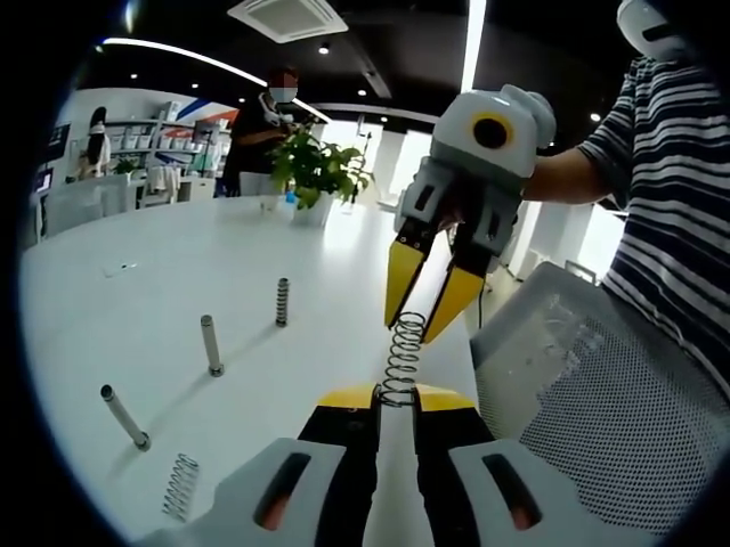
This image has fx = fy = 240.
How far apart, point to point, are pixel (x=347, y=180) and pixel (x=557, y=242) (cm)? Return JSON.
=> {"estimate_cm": 431.2}
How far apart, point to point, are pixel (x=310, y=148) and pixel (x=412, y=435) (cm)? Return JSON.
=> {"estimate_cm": 78.0}
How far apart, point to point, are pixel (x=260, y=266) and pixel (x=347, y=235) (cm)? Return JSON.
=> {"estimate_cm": 42.8}
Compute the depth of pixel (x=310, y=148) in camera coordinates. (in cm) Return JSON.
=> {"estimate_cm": 66.1}
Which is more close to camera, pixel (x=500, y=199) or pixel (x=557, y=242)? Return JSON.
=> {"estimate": "pixel (x=500, y=199)"}
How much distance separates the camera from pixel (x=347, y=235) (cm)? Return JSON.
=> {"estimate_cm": 80.9}
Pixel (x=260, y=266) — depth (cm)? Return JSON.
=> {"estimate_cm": 41.5}
